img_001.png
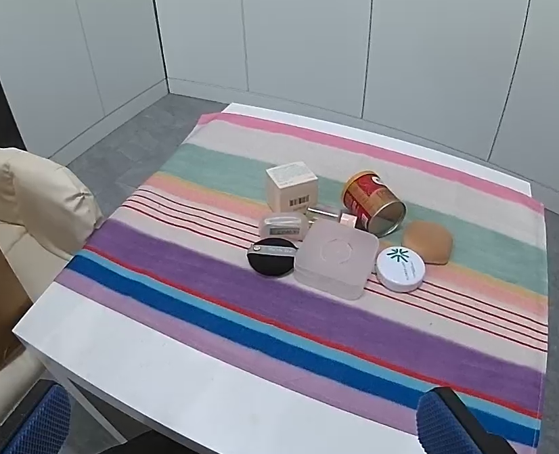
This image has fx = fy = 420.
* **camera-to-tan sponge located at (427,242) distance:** 47.7cm
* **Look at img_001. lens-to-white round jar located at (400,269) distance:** 44.7cm
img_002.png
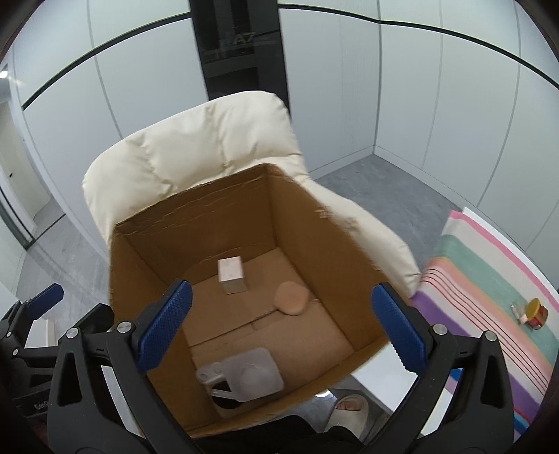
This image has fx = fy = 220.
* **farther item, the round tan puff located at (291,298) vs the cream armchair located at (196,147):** the cream armchair
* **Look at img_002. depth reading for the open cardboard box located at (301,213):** 30.0cm
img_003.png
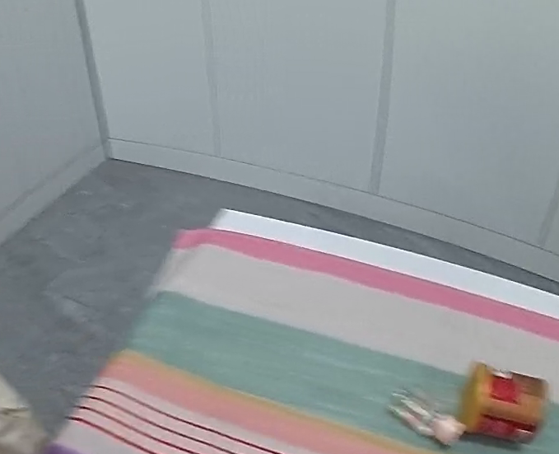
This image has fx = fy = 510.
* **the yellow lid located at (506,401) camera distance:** 34.4cm
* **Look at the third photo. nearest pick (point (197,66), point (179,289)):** point (179,289)
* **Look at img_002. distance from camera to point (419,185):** 121.9cm
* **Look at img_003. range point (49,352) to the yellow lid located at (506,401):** 94.4cm
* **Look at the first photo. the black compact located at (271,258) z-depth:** 45.6cm
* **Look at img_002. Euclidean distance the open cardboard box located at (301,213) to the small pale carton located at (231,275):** 17.9cm
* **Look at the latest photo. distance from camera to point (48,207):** 144.4cm
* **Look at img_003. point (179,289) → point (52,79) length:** 113.0cm
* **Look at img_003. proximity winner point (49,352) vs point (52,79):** point (49,352)
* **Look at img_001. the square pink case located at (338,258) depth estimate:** 44.2cm
